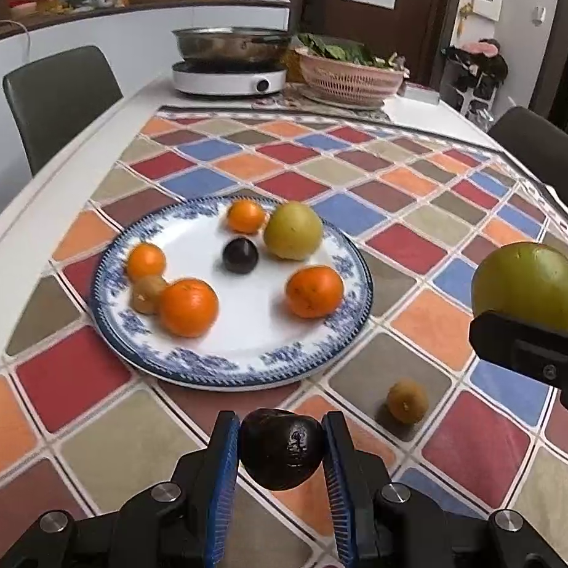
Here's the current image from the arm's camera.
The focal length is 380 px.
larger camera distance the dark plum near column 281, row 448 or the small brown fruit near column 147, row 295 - the small brown fruit
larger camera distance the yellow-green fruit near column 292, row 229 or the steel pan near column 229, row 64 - the steel pan
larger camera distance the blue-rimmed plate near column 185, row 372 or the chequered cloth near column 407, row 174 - the chequered cloth
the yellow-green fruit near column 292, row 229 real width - 0.046 m
